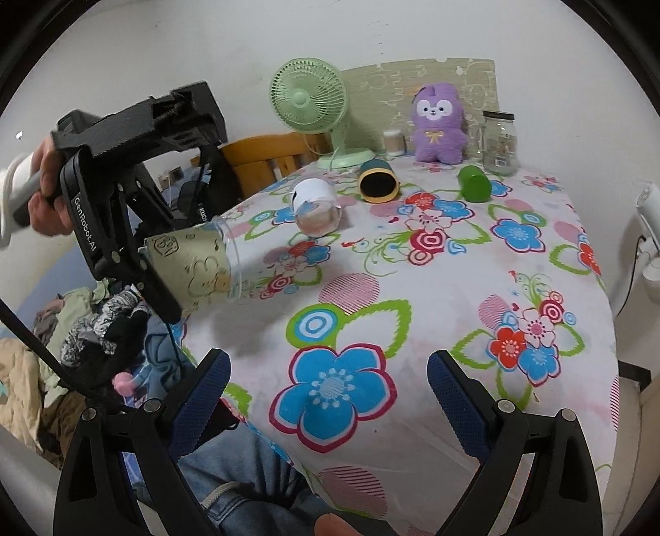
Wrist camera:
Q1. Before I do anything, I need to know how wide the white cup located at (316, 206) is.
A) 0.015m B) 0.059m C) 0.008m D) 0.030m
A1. B)

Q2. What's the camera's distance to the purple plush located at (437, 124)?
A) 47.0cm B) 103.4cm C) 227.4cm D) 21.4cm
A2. A)

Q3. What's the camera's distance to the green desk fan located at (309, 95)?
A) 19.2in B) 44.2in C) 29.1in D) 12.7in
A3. A)

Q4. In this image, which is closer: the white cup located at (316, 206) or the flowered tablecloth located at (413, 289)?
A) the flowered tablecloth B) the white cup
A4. A)

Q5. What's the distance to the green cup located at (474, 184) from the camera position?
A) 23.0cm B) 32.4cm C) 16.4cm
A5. B)

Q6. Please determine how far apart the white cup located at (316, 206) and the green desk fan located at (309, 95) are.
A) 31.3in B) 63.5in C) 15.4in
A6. C)

